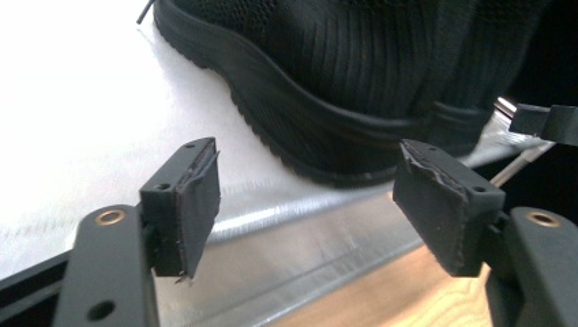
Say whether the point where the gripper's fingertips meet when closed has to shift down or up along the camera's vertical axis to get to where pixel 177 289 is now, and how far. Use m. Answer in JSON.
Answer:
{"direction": "down", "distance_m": 0.121}

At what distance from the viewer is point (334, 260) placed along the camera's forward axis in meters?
0.350

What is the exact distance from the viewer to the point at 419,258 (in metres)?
0.395

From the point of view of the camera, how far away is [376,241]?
0.390 m

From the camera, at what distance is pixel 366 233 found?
0.394 meters

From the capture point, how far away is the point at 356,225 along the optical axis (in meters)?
0.399

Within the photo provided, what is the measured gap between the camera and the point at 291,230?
359 millimetres

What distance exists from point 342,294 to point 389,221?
5.73 inches

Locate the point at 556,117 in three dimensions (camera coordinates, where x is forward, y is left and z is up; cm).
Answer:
(19.6, -17.9, 3.1)

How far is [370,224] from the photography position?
1.340 feet

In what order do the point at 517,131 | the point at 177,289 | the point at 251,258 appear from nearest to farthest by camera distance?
the point at 517,131, the point at 177,289, the point at 251,258

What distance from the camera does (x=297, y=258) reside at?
0.336 meters

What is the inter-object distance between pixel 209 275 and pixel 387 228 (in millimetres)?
250

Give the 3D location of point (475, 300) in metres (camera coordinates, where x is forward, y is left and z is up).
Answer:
(0.375, -0.238, -0.175)

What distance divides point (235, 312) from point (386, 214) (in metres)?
0.256

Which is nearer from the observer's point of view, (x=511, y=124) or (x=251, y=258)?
(x=511, y=124)

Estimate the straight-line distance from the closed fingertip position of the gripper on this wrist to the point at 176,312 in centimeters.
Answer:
22.8

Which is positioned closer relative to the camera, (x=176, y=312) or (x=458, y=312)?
(x=176, y=312)

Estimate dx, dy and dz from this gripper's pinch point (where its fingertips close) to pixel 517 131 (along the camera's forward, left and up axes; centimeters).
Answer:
(12.8, -17.8, 2.1)

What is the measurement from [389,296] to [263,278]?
0.491 ft

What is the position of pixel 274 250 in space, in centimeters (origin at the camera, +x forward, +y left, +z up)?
(33.3, 1.6, -9.7)

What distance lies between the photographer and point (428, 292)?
1.188 ft

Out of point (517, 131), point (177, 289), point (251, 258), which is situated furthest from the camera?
point (251, 258)

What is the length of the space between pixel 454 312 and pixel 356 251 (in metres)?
0.136

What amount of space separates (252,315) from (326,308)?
0.079 meters

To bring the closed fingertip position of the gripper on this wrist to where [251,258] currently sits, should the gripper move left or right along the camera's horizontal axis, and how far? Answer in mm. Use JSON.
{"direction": "left", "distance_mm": 45}
